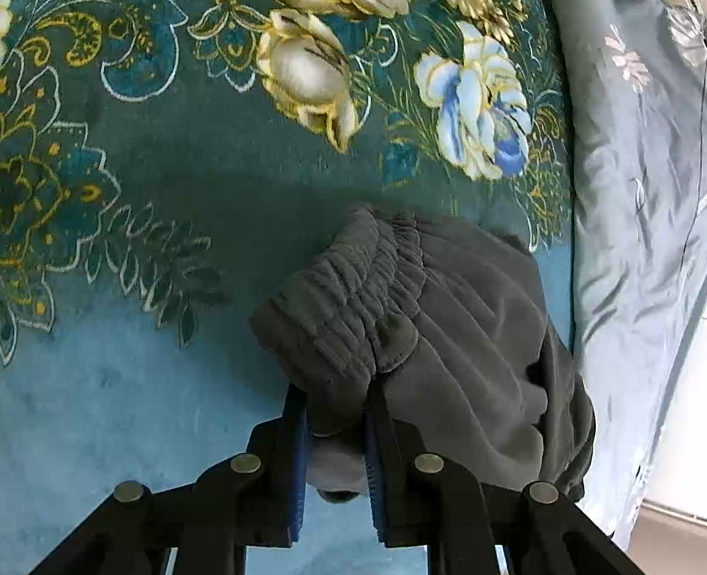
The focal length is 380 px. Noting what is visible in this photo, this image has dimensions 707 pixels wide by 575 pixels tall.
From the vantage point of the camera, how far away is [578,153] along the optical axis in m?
0.471

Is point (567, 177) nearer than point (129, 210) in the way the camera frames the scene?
No

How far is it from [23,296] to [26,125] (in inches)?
4.16

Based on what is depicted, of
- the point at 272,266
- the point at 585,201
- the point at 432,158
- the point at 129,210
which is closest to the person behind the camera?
the point at 129,210

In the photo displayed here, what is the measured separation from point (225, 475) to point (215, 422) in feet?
0.618

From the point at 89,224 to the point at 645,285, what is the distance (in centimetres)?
82.2

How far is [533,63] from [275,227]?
0.451 metres

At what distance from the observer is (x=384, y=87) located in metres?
0.302

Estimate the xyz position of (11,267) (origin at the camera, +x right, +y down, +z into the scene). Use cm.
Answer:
(-20.0, -1.3, 15.5)

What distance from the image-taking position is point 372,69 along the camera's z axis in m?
0.294

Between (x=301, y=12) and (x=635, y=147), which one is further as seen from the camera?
(x=635, y=147)

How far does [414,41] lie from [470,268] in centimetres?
26.0

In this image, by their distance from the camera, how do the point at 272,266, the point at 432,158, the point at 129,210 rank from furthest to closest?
1. the point at 432,158
2. the point at 272,266
3. the point at 129,210

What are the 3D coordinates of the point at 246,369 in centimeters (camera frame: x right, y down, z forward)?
(-7.2, 5.6, 24.7)

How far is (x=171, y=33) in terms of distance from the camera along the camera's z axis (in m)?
0.197

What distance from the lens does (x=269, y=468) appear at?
7.4cm

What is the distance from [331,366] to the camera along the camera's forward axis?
10.8 centimetres

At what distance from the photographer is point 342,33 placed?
10.79 inches

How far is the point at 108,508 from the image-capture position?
0.052m

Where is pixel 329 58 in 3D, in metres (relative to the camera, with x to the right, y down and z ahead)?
(-0.017, -0.187, 0.270)

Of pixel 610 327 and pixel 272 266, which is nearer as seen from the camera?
pixel 272 266

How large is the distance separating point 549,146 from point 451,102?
0.207 m

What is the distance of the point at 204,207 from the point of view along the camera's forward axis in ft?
0.739
